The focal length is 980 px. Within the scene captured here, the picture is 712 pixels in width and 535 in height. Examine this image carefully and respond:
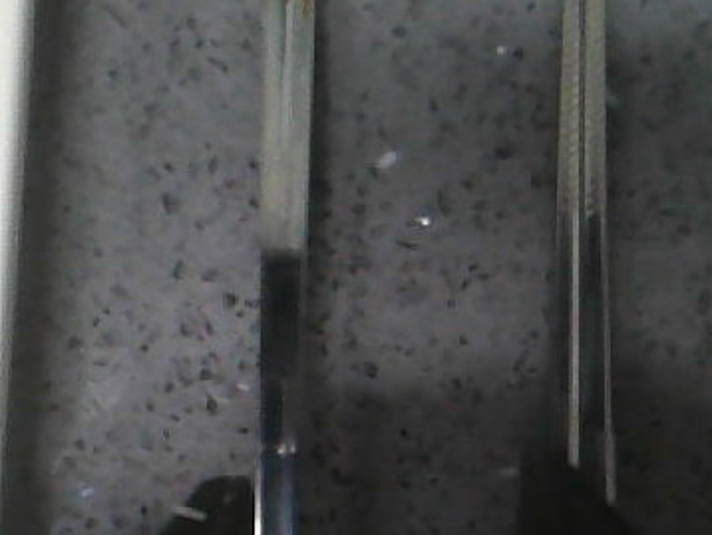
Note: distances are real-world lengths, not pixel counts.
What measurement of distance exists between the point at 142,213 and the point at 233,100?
0.02m

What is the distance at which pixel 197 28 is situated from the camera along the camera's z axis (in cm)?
16.5

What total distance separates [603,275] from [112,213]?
0.08m

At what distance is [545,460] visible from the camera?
157 mm

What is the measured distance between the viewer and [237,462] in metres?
0.16

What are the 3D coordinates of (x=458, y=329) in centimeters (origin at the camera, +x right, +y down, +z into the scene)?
(1.7, 1.0, 16.0)

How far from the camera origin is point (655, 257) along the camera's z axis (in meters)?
0.16

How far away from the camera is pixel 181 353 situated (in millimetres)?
159

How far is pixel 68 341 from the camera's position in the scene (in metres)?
0.16

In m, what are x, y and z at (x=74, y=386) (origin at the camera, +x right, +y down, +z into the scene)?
(-0.045, 0.019, 0.158)

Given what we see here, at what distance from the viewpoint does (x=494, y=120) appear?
16.4 cm

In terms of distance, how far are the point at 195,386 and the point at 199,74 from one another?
5.2cm

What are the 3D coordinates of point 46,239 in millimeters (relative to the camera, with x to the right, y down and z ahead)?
(-50, -4, 160)

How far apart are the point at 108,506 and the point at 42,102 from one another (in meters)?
0.07

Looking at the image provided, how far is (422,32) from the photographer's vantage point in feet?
0.54

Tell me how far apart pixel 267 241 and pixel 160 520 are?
4.7cm

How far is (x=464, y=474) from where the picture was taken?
15.7 centimetres
